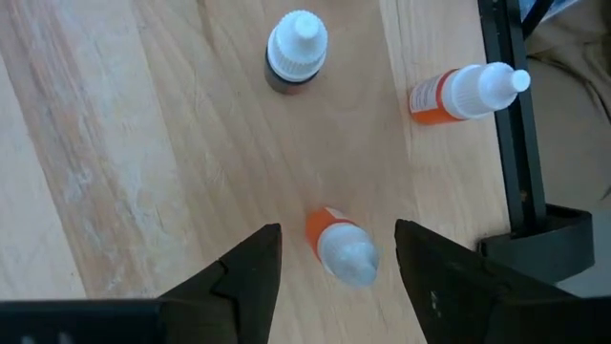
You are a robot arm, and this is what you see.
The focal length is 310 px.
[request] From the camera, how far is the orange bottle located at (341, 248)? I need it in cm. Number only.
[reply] 9.3
